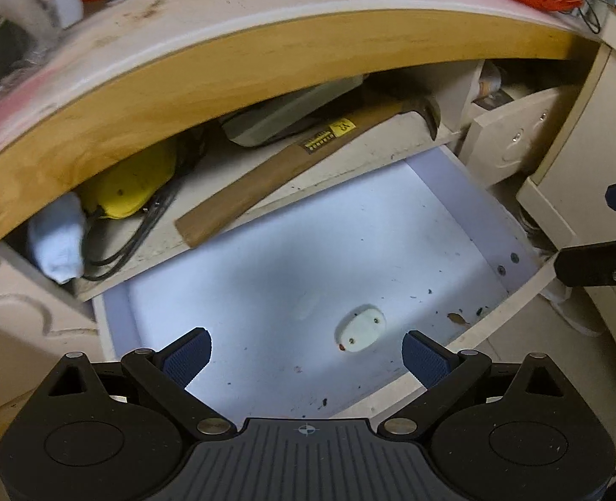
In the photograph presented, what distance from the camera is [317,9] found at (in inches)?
5.39

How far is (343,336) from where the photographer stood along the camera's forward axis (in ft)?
0.927

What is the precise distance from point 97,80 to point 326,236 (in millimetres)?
288

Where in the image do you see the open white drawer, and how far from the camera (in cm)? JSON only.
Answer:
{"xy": [393, 237], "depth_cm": 36.1}

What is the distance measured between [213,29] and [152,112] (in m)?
0.054

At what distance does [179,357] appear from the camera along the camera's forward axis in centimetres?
10.7

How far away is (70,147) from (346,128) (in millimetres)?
244

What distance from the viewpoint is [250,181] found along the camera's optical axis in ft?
0.865

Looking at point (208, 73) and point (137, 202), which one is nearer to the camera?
point (208, 73)

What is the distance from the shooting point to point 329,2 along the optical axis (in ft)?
0.455

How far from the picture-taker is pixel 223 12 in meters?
0.135

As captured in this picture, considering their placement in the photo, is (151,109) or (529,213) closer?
(151,109)

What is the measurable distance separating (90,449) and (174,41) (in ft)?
0.531

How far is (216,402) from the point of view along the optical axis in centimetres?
27.3

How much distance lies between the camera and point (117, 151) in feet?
0.484

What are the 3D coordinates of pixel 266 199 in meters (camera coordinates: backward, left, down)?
(-0.281, 0.038, -0.046)

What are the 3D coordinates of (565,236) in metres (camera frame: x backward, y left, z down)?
(-0.379, -0.408, -0.026)

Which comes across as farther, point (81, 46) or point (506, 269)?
point (506, 269)
